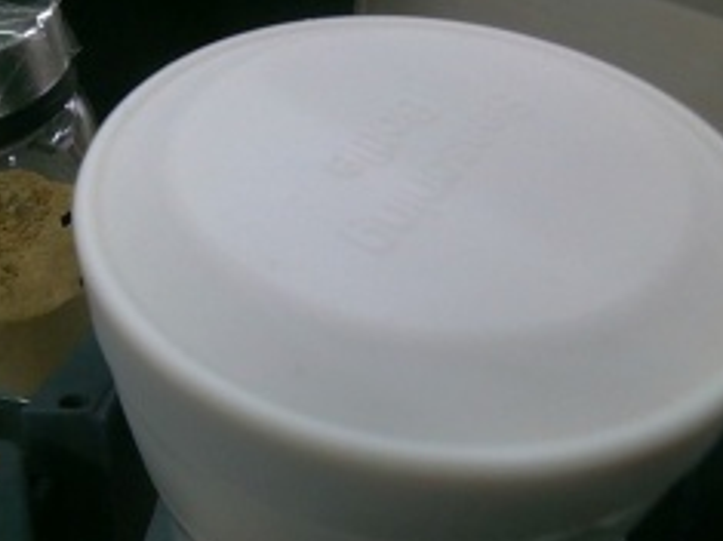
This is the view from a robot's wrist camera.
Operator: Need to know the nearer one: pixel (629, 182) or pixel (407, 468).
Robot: Pixel (407, 468).
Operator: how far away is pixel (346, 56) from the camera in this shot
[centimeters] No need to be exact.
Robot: 8 cm.
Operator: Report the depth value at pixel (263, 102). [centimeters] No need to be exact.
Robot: 7 cm.
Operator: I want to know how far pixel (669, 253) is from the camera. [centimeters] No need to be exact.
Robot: 6 cm.
